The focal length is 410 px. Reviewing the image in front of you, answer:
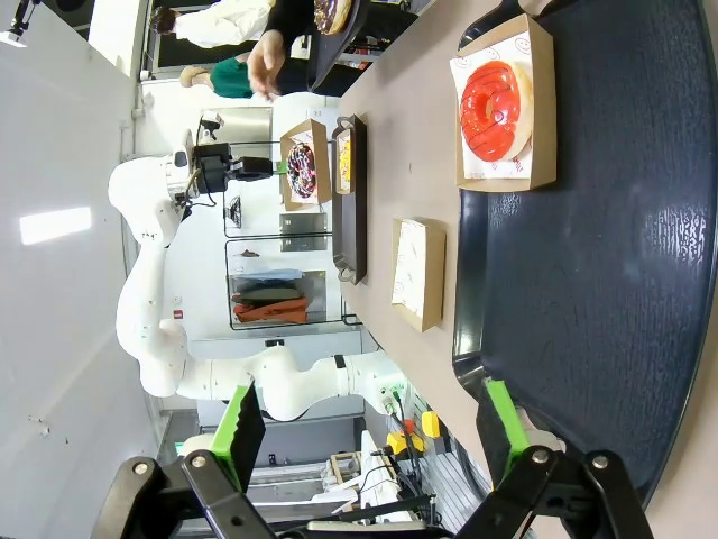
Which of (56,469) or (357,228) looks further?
(56,469)

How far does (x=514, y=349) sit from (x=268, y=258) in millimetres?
4012

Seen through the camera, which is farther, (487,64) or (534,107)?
(487,64)

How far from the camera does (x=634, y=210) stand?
0.220 m

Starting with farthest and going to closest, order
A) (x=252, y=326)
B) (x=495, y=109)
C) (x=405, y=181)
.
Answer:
(x=252, y=326) → (x=405, y=181) → (x=495, y=109)

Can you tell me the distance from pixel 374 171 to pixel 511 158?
519 millimetres

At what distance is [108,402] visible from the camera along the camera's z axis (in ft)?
9.294

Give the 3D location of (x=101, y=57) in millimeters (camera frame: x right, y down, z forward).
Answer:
(-2236, -1879, 2587)

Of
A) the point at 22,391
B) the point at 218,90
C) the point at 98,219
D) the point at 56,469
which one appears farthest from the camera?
the point at 98,219

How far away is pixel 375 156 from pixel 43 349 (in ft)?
8.007

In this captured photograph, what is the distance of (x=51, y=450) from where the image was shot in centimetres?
182.7

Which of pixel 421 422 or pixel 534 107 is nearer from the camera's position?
pixel 534 107

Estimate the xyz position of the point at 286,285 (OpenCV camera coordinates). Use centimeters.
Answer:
(-82.8, 7.4, 428.9)

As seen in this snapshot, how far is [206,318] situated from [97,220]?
5.455ft

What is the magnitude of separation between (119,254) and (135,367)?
1142 mm

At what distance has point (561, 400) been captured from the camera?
11.80 inches

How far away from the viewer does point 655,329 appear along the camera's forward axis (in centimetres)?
20.8

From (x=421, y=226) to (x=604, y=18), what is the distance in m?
0.349

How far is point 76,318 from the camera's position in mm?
2462

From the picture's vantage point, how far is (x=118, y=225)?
10.992 feet

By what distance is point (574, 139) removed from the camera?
26.6 centimetres

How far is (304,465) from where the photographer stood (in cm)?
432.8

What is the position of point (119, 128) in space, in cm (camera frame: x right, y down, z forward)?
(-235.8, -144.6, 324.8)
